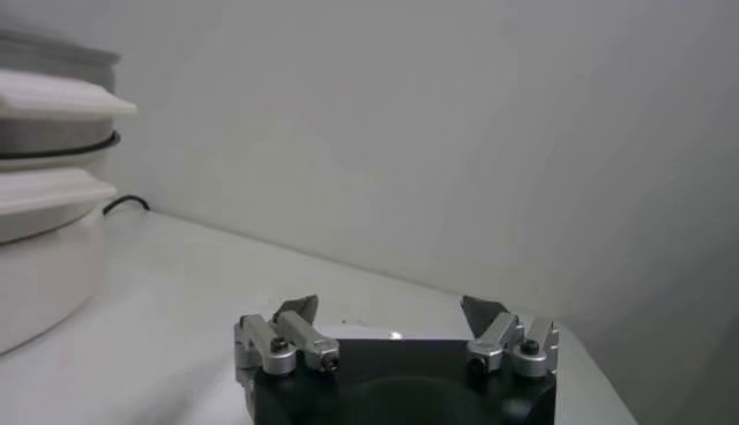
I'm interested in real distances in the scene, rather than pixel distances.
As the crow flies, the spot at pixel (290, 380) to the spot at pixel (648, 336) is 57.3 cm.
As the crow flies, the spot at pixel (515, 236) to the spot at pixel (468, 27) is 27.4 cm.
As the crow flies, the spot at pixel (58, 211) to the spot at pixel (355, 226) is 34.6 cm.
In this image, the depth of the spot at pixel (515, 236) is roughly 51.9 cm.
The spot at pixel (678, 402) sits 54.3 cm from the camera.
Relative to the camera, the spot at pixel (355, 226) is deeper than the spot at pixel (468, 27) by 9.0 cm.
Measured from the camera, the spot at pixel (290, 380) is 13.8 cm away.
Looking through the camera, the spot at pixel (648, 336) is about 52.5 cm away.
